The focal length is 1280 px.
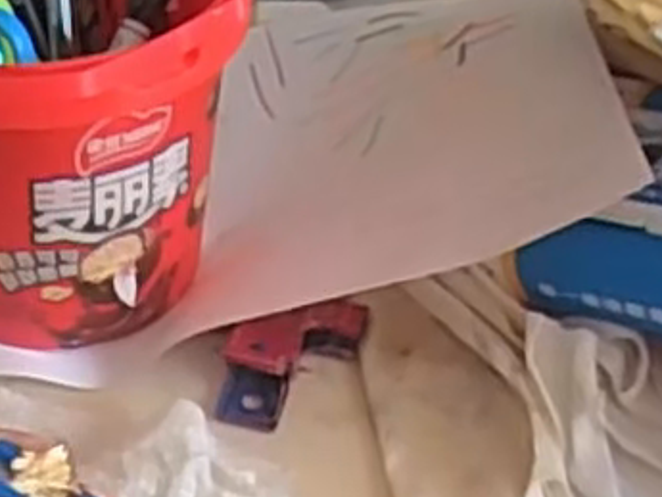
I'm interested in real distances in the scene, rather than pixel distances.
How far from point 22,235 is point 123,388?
71 mm

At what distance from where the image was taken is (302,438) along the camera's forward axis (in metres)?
0.434

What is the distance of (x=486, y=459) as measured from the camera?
0.425m

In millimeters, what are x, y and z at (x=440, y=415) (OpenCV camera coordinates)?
(34, 54, 437)

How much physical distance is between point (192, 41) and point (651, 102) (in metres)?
0.193

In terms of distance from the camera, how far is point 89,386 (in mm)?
440

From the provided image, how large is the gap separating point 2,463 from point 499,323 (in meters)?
0.192

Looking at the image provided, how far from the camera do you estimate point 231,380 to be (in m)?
0.441

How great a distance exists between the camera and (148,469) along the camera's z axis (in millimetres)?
398

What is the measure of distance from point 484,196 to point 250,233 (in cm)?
8.8

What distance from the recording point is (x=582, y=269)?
439mm

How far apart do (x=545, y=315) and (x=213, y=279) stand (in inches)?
4.48

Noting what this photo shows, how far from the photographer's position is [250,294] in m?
0.455

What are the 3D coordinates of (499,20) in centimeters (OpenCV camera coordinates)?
(6.8, -9.5, 55.7)

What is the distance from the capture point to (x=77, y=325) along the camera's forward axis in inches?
17.14

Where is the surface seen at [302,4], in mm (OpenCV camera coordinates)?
(-14, -111, 589)

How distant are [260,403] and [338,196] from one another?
9.3cm

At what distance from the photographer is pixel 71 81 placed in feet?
1.162
